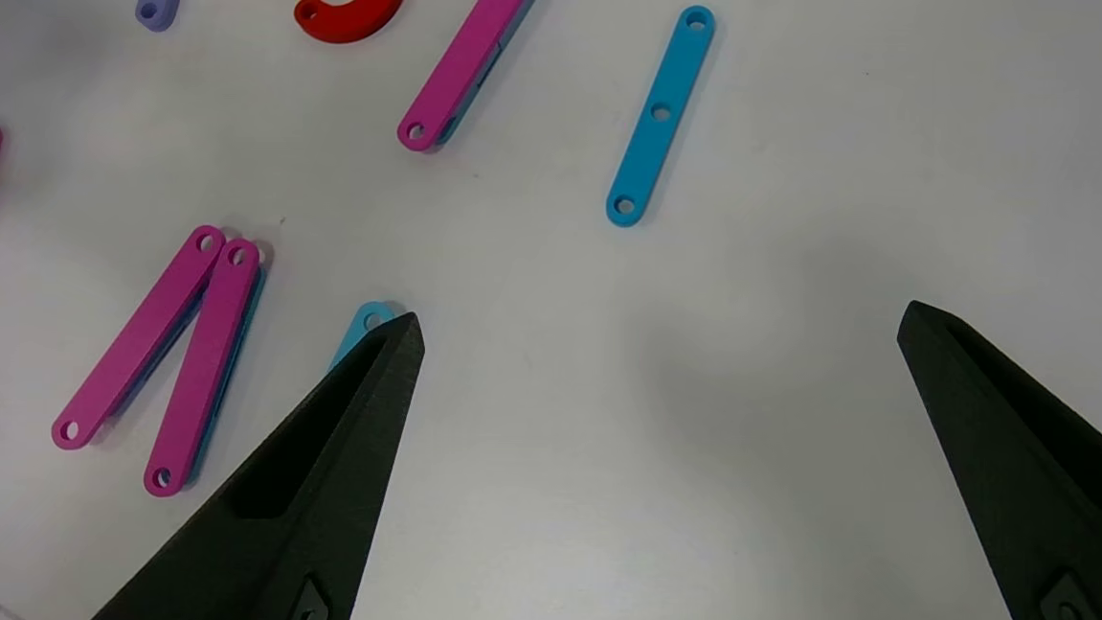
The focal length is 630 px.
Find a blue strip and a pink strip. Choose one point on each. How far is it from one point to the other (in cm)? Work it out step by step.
Blue strip: at (662, 113), depth: about 30.5 cm
Pink strip: at (160, 312), depth: about 30.8 cm
Difference across the image: about 26.8 cm
Depth difference = 30.8 - 30.5 = 0.3 cm
Straight-line distance = sqrt(difference across the image^2 + depth difference^2) = sqrt(26.8^2 + 0.3^2) = 26.8 cm
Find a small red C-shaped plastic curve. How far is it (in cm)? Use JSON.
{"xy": [343, 30], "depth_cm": 32.9}
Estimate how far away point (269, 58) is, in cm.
34.0
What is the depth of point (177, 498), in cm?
30.2
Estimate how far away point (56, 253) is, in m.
0.33
